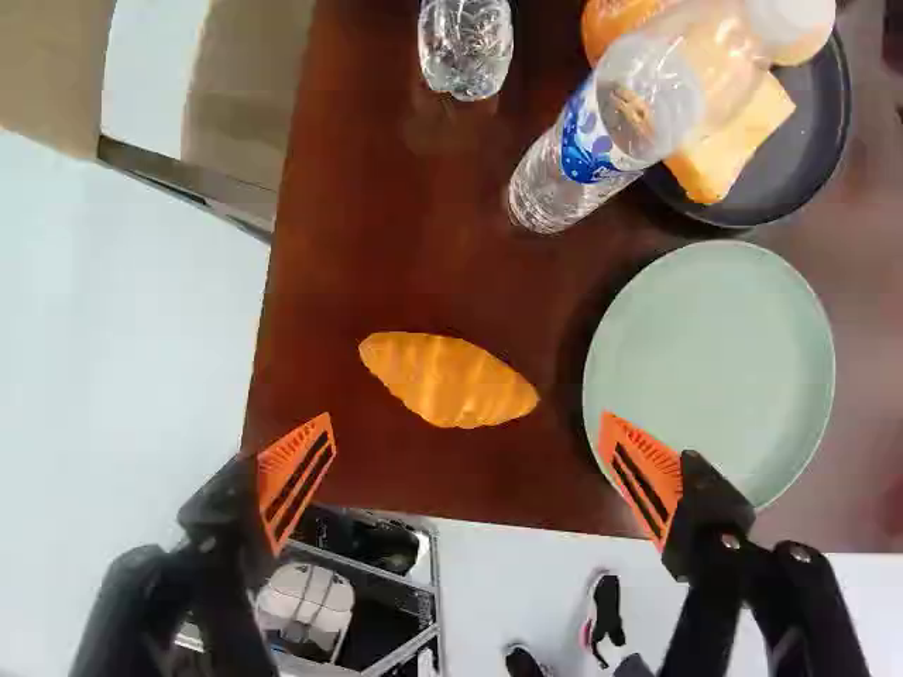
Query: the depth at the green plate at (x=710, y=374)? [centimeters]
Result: 30.8 centimeters
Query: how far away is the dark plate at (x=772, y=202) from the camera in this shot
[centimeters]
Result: 30.0 centimeters
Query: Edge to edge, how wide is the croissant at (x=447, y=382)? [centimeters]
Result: 6.5 centimeters
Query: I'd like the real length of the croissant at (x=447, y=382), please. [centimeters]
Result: 12.2 centimeters
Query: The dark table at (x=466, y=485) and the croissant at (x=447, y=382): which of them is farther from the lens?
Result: the dark table
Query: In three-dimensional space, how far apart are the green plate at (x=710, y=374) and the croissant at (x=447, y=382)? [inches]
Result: 9.7 inches
